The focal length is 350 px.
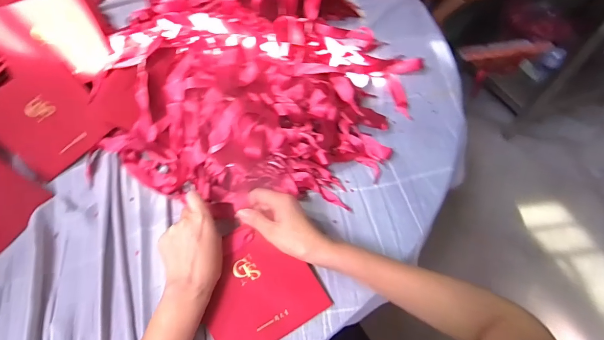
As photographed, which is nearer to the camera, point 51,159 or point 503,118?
point 51,159

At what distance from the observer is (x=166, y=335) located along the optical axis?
0.323m

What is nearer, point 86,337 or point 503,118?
point 86,337

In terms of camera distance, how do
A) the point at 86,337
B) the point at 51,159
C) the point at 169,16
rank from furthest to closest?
the point at 169,16, the point at 51,159, the point at 86,337

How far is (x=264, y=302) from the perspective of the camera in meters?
0.398

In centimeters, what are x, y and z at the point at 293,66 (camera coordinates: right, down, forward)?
(-1.8, -16.3, 56.5)

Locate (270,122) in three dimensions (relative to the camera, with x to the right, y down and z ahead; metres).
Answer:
(-0.047, -0.067, 0.498)

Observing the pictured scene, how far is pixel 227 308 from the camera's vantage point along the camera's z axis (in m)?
0.388

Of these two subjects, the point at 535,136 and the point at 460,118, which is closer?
the point at 460,118

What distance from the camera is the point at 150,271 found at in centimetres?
41.3

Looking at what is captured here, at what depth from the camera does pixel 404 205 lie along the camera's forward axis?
511 millimetres

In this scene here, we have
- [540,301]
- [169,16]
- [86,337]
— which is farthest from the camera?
[540,301]

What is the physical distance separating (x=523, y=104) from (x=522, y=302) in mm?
869

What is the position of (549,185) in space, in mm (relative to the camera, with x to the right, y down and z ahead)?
(1054, 73, 1629)

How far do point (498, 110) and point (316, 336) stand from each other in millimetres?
1751

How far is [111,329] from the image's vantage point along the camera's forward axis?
36.4cm

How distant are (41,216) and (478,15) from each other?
2316 mm

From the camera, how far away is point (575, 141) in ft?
5.994

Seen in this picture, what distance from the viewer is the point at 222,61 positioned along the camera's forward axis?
0.535m

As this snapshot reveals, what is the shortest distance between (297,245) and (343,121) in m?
0.239

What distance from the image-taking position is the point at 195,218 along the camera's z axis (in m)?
0.379

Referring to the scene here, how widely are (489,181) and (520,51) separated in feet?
2.371

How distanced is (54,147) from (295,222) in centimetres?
38.2
